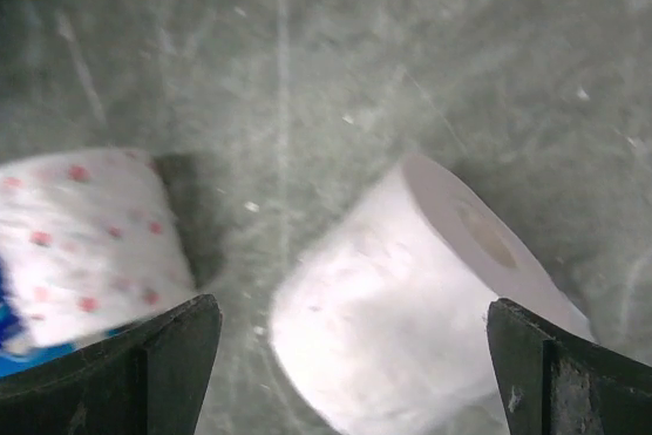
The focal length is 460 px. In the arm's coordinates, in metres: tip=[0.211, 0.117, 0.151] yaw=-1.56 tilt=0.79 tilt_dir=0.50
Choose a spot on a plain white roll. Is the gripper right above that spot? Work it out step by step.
Plain white roll: at (379, 339)
Spot straight below the gripper: (399, 279)
Offset right in the picture ≈ -0.008 m
Offset up in the picture ≈ -0.025 m
Picture right, in the arm's axes = (cos(yaw), sin(yaw)) = (cos(-1.56), sin(-1.56)) = (0.011, -1.000)
Picture up, in the arm's axes = (-sin(yaw), cos(yaw)) = (1.000, 0.011)
Move = offset right × picture right + offset up × picture up = -0.008 × (0.011, -1.000) + (-0.025) × (1.000, 0.011) = (-0.025, 0.008) m
New position = tip + move = (0.211, 0.117) + (-0.025, 0.008) = (0.186, 0.125) m
Distance to move = √((-0.025)² + 0.008²) = 0.026 m
Lined up (within 0.02 m)? 0.026 ≥ 0.02, so no
